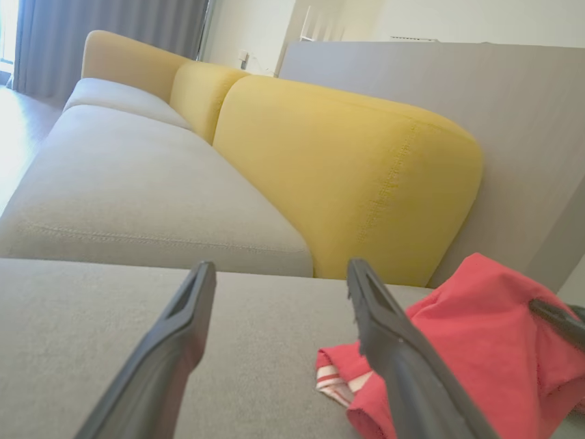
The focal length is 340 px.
How far away does the spot at (531, 225) sit from the point where this was shot (mm)? Just the number. -> 705
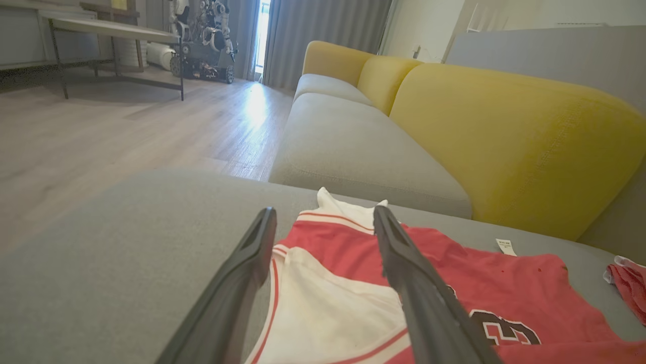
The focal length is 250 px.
How far away does the spot at (369, 37) sit from the point where this was shot (mm)? Just the number. -> 3218
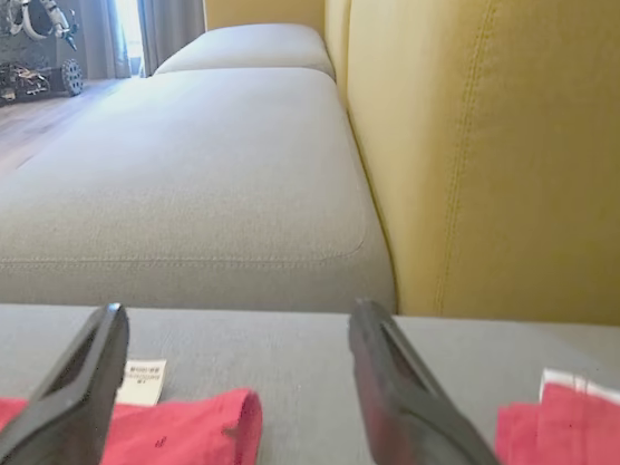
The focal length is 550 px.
How far away does the spot at (388, 289) sit from the point where this was shot (mm)? Just the number. -> 609
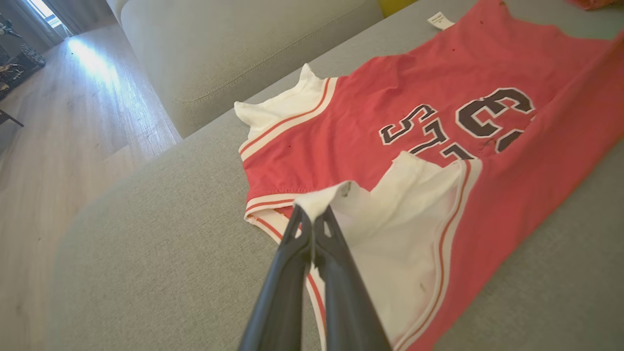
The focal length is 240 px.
How far away does the spot at (148, 323) sit from the point where this was shot (mm)? Just the number. -> 204
